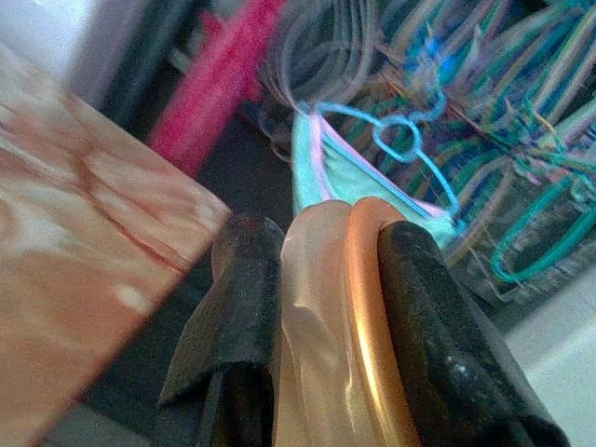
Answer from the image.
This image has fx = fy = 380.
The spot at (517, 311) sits 27.6 in from the camera.
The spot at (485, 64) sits 18.9 in from the camera.
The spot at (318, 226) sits 3.7 in from the camera.
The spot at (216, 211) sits 15.1 in from the camera.
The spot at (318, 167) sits 20.1 in from the camera.
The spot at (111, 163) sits 12.9 in from the camera.
